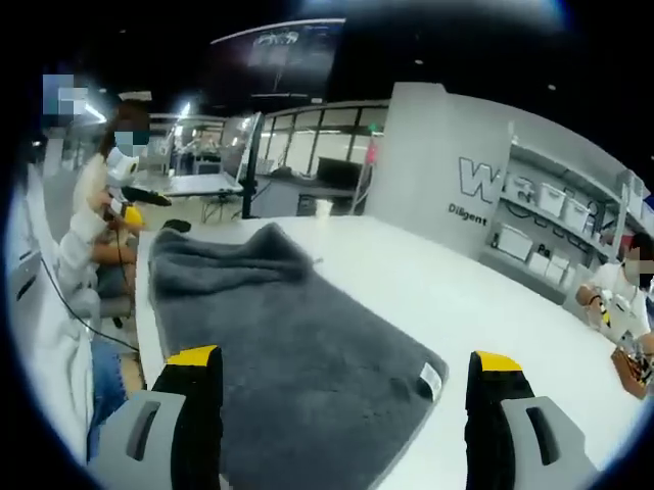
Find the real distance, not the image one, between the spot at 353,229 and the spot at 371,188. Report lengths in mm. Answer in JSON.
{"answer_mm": 2540}
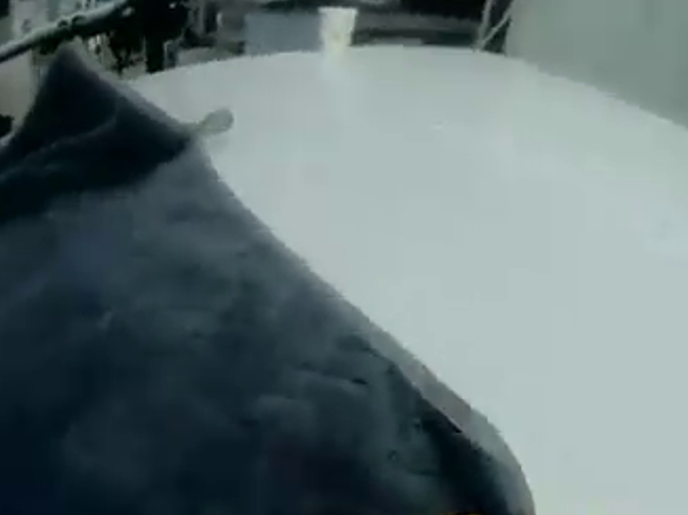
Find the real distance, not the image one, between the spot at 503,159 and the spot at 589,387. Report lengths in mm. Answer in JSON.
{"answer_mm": 248}
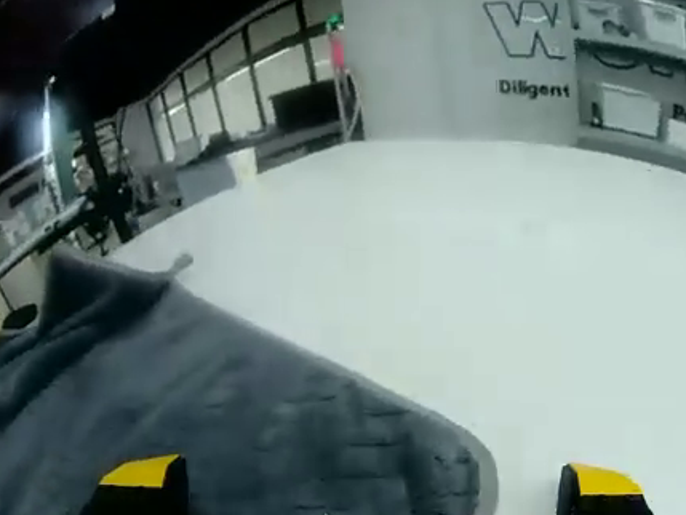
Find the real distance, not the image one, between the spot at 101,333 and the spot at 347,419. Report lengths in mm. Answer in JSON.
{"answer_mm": 262}
